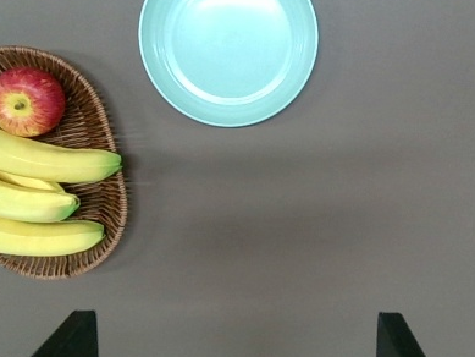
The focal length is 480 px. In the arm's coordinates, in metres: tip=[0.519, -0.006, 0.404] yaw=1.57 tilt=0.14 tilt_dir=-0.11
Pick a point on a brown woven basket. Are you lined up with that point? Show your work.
Brown woven basket: at (84, 126)
Where the gripper would land: (265, 121)
Error right in the image ≈ -0.211 m
Error up in the image ≈ -0.004 m
Image right, in the arm's axes = (cos(yaw), sin(yaw)) = (cos(1.57), sin(1.57)) = (0.001, 1.000)
Image up, in the arm's axes = (-sin(yaw), cos(yaw)) = (-1.000, 0.001)
Move = error right × image right + error up × image up = -0.211 × (0.001, 1.000) + (-0.004) × (-1.000, 0.001) = (0.004, -0.211) m
Target = tip + move = (0.519, -0.006) + (0.004, -0.211) = (0.523, -0.217) m
Distance to move = √(0.004² + (-0.211)²) = 0.211 m
Lined up (within 0.02 m)? 0.211 ≥ 0.02, so no
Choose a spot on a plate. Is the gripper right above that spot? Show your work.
Plate: at (228, 18)
Where the gripper would land: (265, 121)
Error right in the image ≈ -0.039 m
Error up in the image ≈ 0.115 m
Image right, in the arm's axes = (cos(yaw), sin(yaw)) = (cos(1.57), sin(1.57)) = (0.001, 1.000)
Image up, in the arm's axes = (-sin(yaw), cos(yaw)) = (-1.000, 0.001)
Move = error right × image right + error up × image up = -0.039 × (0.001, 1.000) + 0.115 × (-1.000, 0.001) = (-0.115, -0.039) m
Target = tip + move = (0.519, -0.006) + (-0.115, -0.039) = (0.404, -0.045) m
Distance to move = √((-0.115)² + (-0.039)²) = 0.121 m
Lined up (within 0.02 m)? 0.121 ≥ 0.02, so no
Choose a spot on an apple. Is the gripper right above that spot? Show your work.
Apple: at (27, 100)
Where the gripper would land: (265, 121)
Error right in the image ≈ -0.248 m
Error up in the image ≈ 0.034 m
Image right, in the arm's axes = (cos(yaw), sin(yaw)) = (cos(1.57), sin(1.57)) = (0.001, 1.000)
Image up, in the arm's axes = (-sin(yaw), cos(yaw)) = (-1.000, 0.001)
Move = error right × image right + error up × image up = -0.248 × (0.001, 1.000) + 0.034 × (-1.000, 0.001) = (-0.034, -0.248) m
Target = tip + move = (0.519, -0.006) + (-0.034, -0.248) = (0.485, -0.254) m
Distance to move = √((-0.034)² + (-0.248)²) = 0.250 m
Lined up (within 0.02 m)? 0.250 ≥ 0.02, so no
